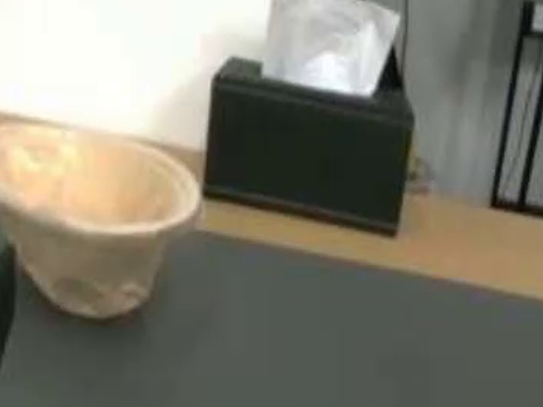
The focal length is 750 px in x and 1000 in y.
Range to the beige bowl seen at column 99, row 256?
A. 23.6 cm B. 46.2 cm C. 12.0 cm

B

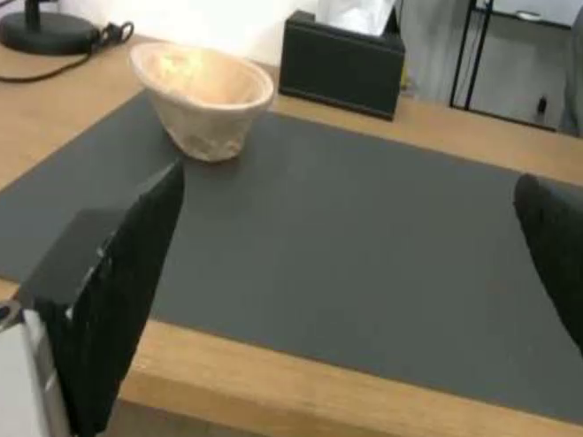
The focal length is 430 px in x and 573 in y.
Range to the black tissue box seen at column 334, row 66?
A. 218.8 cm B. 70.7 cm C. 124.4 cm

B

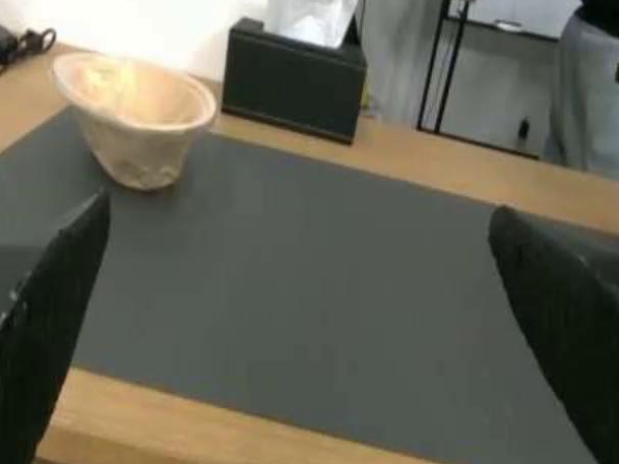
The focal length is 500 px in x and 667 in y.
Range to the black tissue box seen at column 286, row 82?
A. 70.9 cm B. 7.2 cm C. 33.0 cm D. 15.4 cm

A

